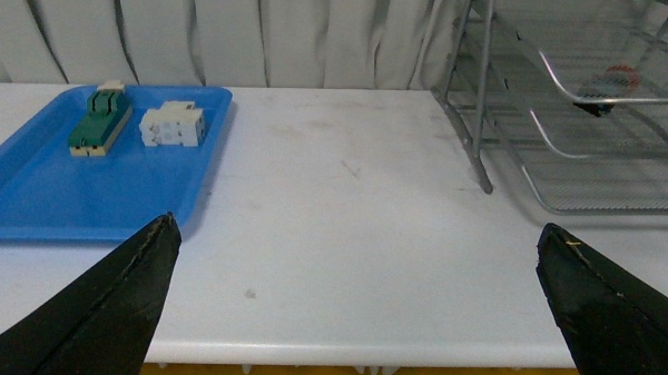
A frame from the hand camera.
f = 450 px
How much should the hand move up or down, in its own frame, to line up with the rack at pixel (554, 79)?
down 3.7 inches

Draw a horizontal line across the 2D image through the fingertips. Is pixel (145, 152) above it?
yes

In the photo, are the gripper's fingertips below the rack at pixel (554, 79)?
yes

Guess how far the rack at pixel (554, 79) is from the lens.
15.8 inches

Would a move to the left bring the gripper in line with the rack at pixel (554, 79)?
no

